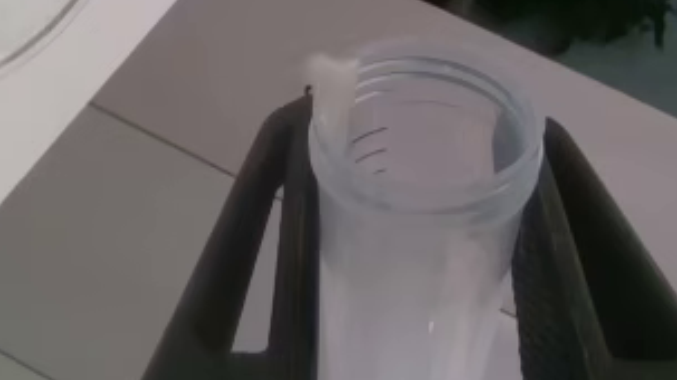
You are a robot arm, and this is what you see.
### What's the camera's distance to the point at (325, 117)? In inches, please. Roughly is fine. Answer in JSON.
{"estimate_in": 5}

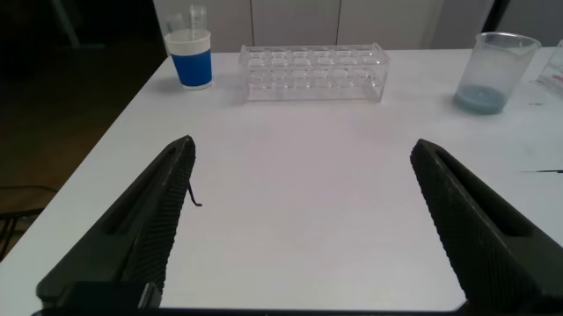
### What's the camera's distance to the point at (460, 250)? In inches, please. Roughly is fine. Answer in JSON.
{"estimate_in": 3}

